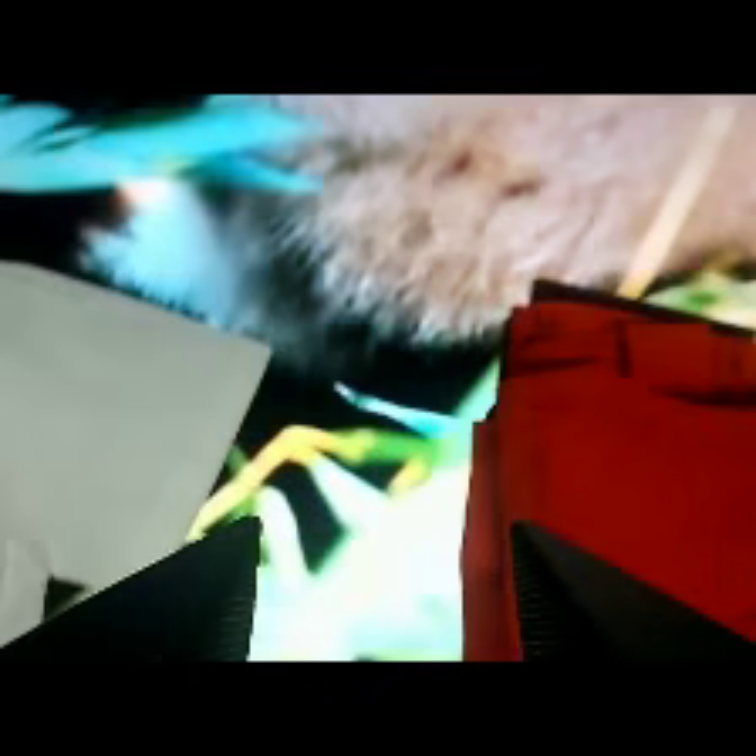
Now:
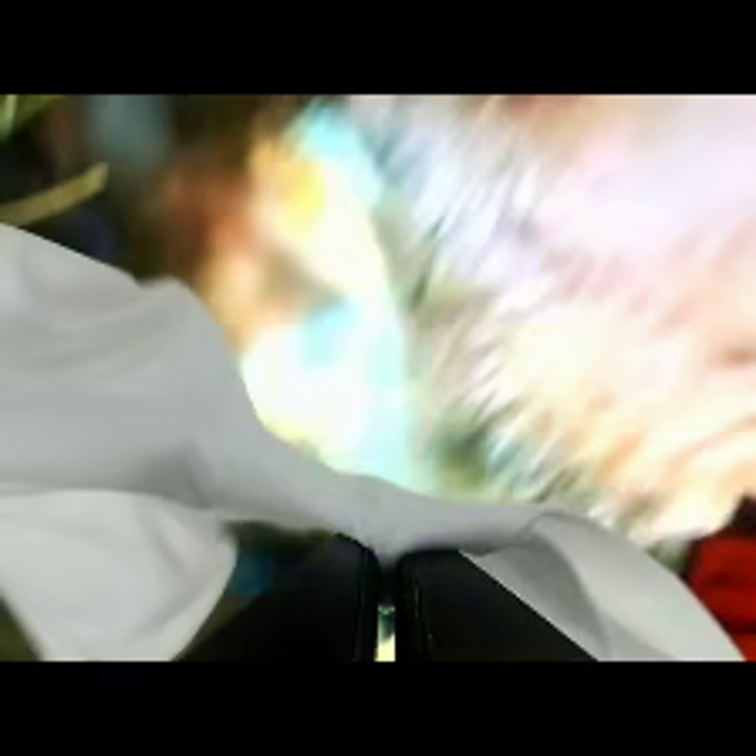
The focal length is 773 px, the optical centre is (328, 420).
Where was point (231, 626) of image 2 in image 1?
on the gripper
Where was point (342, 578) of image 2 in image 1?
on the gripper
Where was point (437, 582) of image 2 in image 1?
on the gripper
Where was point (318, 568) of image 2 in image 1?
on the gripper
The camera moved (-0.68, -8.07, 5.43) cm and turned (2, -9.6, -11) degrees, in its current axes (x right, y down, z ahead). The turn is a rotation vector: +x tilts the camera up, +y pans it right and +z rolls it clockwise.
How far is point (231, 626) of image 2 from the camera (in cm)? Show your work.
Same point in image 1: it moves with the camera, so can't triangulate
Depth ≈ 11.1 cm
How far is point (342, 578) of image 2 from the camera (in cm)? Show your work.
Same point in image 1: it moves with the camera, so can't triangulate
Depth ≈ 12.9 cm
